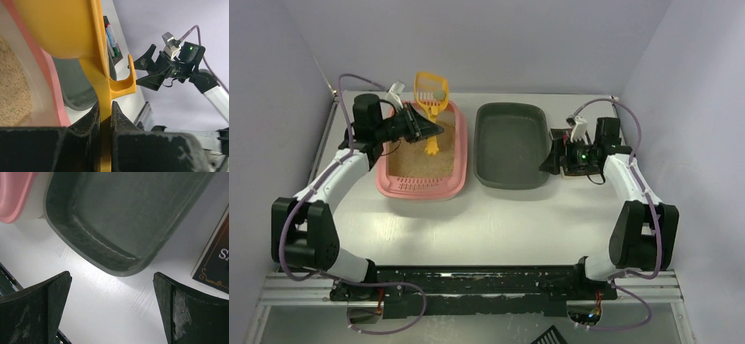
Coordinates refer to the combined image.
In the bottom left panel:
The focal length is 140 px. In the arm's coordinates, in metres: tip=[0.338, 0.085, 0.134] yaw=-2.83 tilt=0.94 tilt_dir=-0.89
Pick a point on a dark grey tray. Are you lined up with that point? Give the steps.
Dark grey tray: at (125, 215)
Where the gripper would land if lowered straight down: (134, 267)
Offset right in the picture ≈ -0.039 m
Offset up in the picture ≈ 0.094 m
Picture right, in the arm's axes = (cos(yaw), sin(yaw)) = (cos(-2.83), sin(-2.83)) = (-0.952, -0.307)
Picture up, in the arm's axes = (-sin(yaw), cos(yaw)) = (0.307, -0.952)
Move = offset right × picture right + offset up × picture up = -0.039 × (-0.952, -0.307) + 0.094 × (0.307, -0.952) = (0.066, -0.078) m
Target = tip + move = (0.338, 0.085) + (0.066, -0.078) = (0.404, 0.007) m
Length of the move = √(0.066² + (-0.078)²) = 0.102 m
Lined up (within 0.02 m)? 0.102 ≥ 0.02, so no
